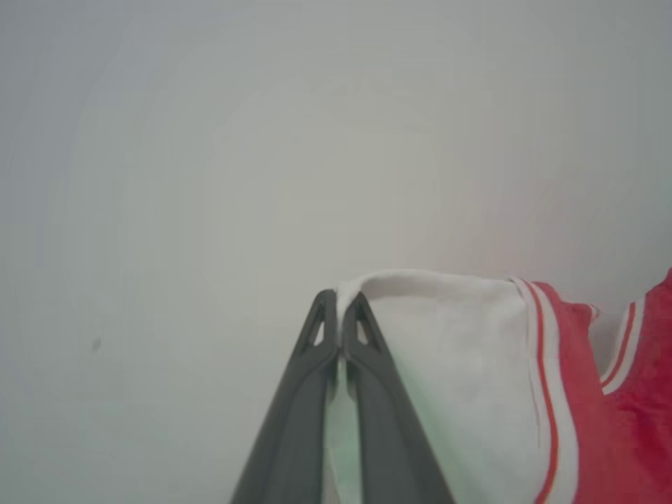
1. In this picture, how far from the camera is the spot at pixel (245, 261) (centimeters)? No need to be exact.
Somewhere near 23 cm.
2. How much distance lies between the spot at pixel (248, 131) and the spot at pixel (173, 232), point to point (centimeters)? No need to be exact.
The distance is about 8 cm.
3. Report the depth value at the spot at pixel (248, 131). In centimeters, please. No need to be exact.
The camera is 23 cm from the spot at pixel (248, 131).
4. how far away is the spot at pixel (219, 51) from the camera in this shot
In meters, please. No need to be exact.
I'd say 0.23 m.
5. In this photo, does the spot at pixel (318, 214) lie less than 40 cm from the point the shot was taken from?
Yes
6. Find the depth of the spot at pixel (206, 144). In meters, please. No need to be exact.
Its depth is about 0.23 m.
